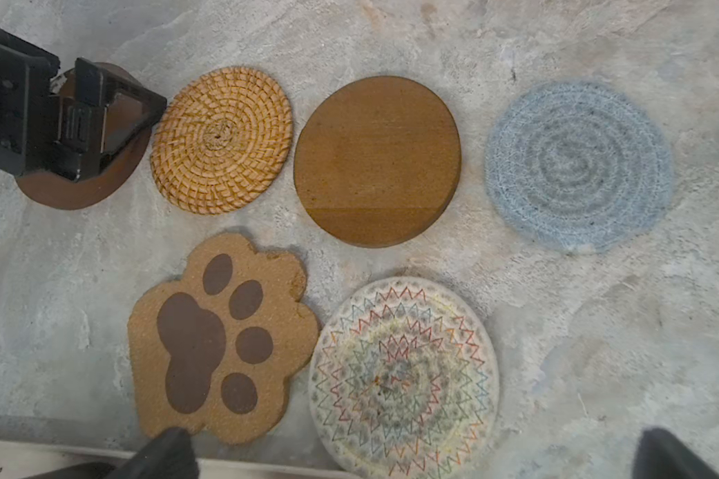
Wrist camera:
Jaw opening for the blue-grey coaster, in centimetres? No need to be exact.
11 cm
Tell me the distance between the tray at (253, 471) and the blue-grey coaster at (578, 165). I need it in centimetres. No need to be exact.
25 cm
